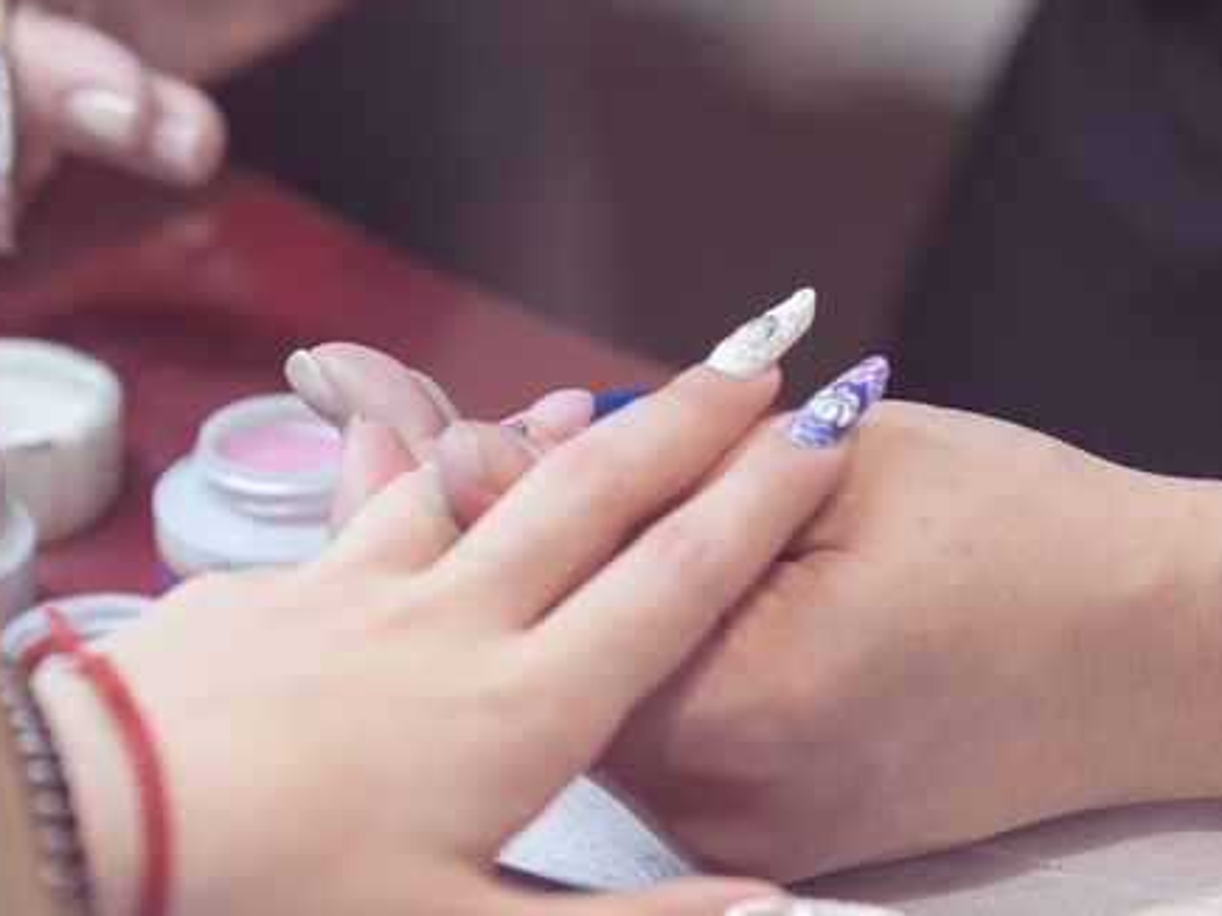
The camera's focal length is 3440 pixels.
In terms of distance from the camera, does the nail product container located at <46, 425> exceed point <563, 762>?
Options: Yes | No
Yes
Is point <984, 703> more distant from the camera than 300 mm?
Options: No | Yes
Yes
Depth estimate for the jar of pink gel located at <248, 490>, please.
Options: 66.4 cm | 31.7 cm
66.4 cm
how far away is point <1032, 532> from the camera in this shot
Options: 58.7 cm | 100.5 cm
58.7 cm
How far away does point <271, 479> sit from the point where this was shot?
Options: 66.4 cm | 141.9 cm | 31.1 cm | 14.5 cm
66.4 cm
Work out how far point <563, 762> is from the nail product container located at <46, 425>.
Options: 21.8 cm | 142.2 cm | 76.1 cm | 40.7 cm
21.8 cm
